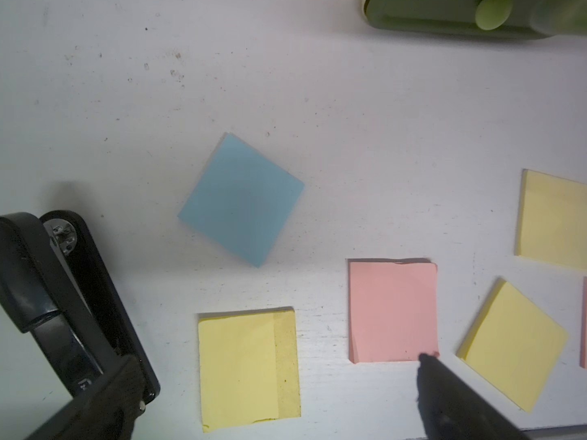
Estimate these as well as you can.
Operator: Tell me the sideways distance I'd have to cover to line up with the pink note at (393, 329). Reply in plain English.
Robot: The off-center distance of the pink note at (393, 329) from the gripper centerline is 3.6 inches right.
Operator: How far is the light blue sticky note at (239, 205) from where the picture was taken? Reply in plain English.
Robot: The light blue sticky note at (239, 205) is at a depth of 9.0 inches.
Operator: How far in the gripper's pointing direction does the pink note at (393, 329) lie beyond the fingertips? Reply in plain English.
Robot: In the gripper's forward direction, the gap from the tips to the pink note at (393, 329) measures 4.0 inches.
Operator: What direction, left or right, puts the gripper in line with the light blue sticky note at (239, 205)? Reply in plain English.
Robot: To line up with the light blue sticky note at (239, 205), the gripper must shift left.
